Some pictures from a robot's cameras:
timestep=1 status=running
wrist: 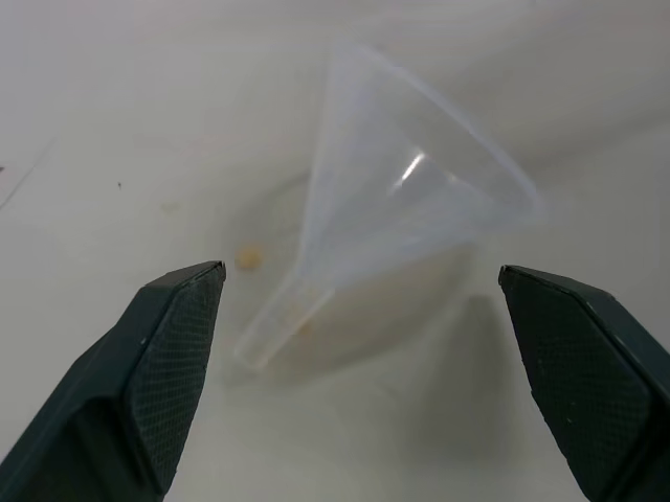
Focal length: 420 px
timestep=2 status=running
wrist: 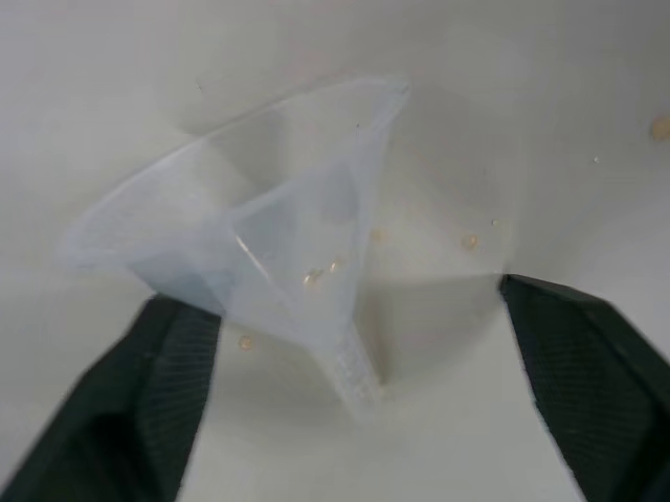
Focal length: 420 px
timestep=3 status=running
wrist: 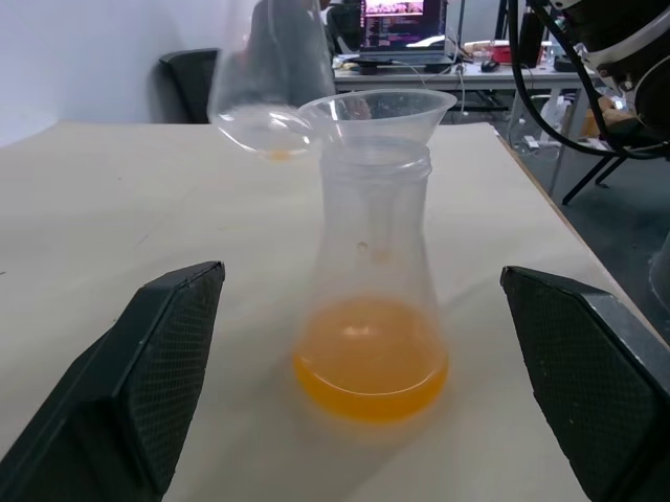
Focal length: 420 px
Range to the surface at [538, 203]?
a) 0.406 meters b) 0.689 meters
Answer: a
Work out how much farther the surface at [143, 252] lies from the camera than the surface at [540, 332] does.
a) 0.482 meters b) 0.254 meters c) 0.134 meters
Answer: b
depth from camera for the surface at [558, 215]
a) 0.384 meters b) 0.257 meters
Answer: a
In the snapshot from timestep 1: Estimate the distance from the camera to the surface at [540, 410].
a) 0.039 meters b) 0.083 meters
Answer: b
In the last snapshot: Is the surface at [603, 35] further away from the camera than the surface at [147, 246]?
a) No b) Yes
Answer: a
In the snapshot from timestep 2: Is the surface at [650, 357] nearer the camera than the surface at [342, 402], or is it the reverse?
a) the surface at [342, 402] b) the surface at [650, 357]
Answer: b
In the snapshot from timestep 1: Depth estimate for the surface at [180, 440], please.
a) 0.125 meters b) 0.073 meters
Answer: b
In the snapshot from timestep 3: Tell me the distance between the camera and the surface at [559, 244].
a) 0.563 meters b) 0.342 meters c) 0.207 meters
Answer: b
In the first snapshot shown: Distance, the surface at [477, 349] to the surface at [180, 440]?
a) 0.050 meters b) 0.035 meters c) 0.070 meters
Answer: c
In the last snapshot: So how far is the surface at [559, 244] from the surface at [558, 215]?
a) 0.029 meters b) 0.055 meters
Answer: b
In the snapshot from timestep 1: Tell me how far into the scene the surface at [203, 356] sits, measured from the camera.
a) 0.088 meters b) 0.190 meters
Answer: a
